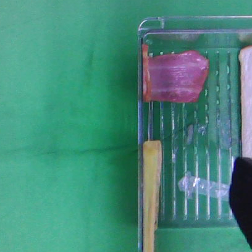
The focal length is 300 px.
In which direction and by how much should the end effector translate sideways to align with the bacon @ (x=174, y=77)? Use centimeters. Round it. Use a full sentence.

To be in line with the bacon @ (x=174, y=77), the fingertips should slide 7 centimeters to the right.

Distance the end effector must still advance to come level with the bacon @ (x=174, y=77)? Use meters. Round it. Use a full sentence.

Along where the gripper points, the separation between its tips and the bacon @ (x=174, y=77) is 0.18 meters.

